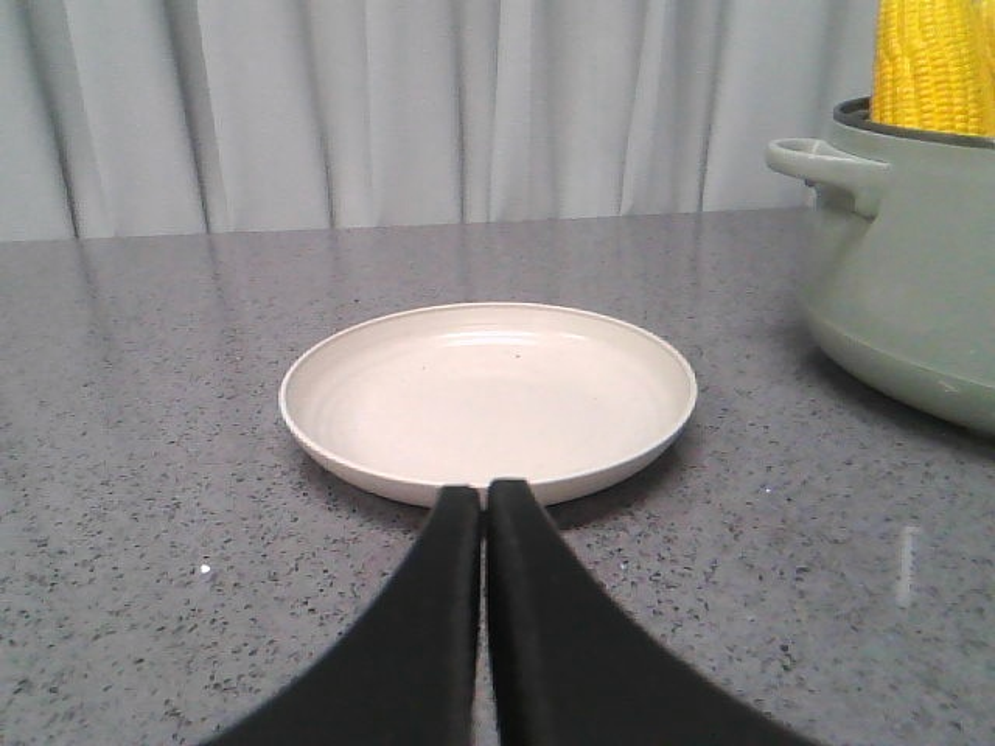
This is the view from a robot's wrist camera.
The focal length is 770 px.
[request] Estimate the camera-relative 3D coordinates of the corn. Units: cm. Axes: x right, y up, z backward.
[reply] 21.8, 13.6, -37.0
